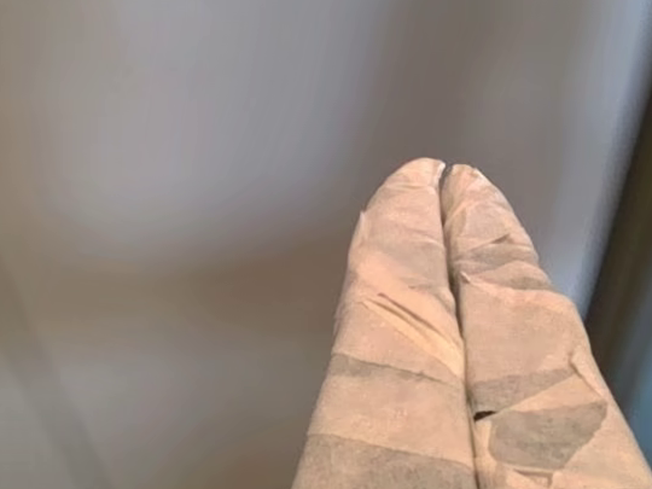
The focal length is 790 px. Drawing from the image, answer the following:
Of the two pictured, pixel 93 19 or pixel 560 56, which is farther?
pixel 560 56

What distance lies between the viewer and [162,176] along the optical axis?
1.814 feet

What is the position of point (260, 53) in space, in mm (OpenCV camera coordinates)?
(-44, -122, 504)

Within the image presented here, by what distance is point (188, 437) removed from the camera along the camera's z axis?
2.613 feet

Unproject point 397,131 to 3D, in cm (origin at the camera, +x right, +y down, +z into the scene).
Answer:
(5.1, -8.4, 58.3)

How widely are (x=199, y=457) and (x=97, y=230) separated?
34.6 centimetres

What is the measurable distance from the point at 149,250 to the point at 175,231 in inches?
1.04

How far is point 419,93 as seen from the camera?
56.4cm

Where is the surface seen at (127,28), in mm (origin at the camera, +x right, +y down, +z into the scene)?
(-118, -127, 468)

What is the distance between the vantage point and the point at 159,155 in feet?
1.770

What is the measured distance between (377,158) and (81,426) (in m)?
0.374

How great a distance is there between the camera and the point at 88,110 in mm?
501

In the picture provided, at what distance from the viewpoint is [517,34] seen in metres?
0.549

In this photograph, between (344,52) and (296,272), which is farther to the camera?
(296,272)

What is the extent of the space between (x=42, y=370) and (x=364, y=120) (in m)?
0.337

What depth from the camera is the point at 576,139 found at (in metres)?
0.646

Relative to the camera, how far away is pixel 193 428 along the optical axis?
78.5cm

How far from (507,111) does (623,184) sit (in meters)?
0.182

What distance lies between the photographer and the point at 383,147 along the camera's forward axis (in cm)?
59.1

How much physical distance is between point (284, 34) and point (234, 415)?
423mm
